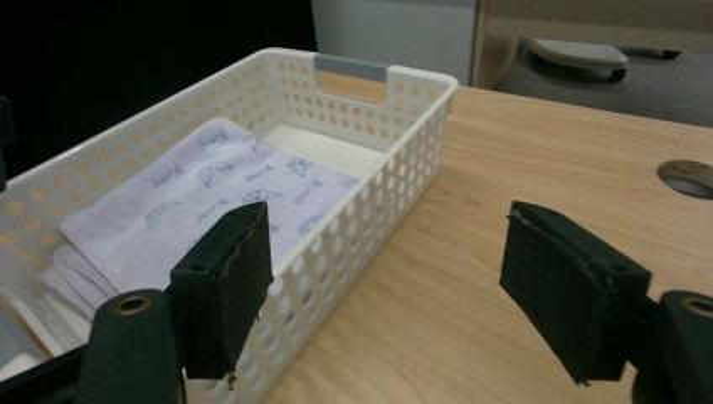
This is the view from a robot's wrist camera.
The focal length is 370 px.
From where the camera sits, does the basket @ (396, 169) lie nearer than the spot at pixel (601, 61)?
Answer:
yes
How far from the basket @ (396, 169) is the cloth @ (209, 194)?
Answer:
153 mm
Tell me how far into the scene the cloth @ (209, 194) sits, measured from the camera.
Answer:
286 mm
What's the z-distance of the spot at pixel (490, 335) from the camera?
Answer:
209 mm
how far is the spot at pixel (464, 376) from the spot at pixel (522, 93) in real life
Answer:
1562 mm
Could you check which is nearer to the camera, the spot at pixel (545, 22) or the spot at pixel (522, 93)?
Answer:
the spot at pixel (545, 22)
